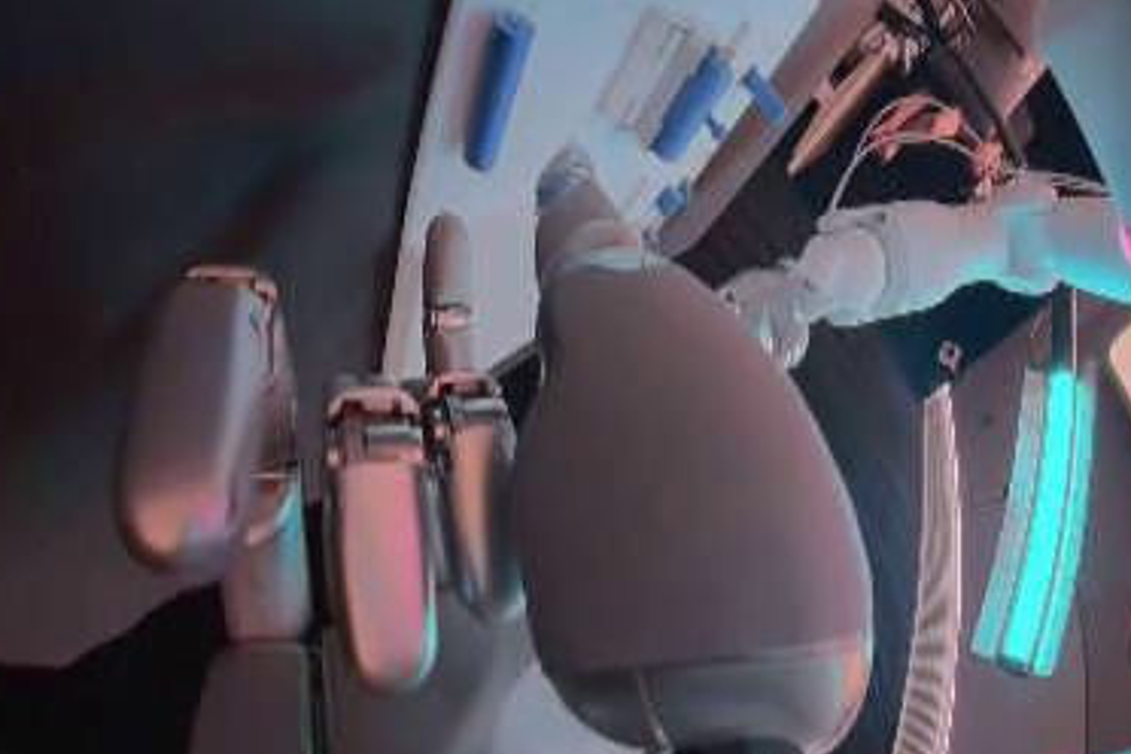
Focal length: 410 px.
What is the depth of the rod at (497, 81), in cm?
12.7
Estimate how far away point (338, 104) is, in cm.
11.3
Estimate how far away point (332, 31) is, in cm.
9.4
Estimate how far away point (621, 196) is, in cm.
31.2
